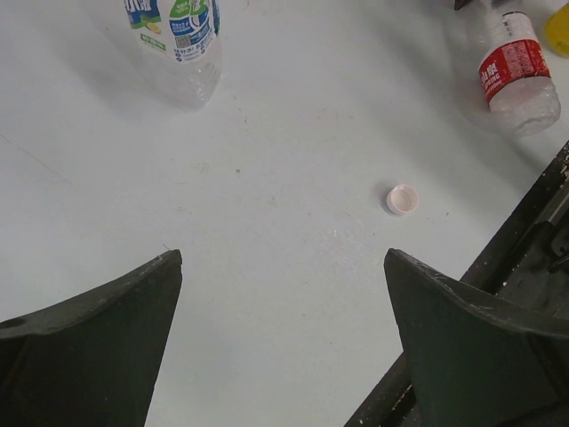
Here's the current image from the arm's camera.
Q: Let me know the depth of the spot at (x=256, y=312). Use cm. Number only.
A: 33.4
Q: What's the length of the vector from the spot at (x=244, y=396) to the spot at (x=143, y=400) in cm? Number only.
A: 23.3
Q: Distance from camera to the spot at (x=244, y=396): does it exceed 14 centimeters? Yes or no?
A: yes
Q: Between the spot at (x=224, y=49) and the spot at (x=170, y=377), which is at greater depth?
A: spot at (x=224, y=49)
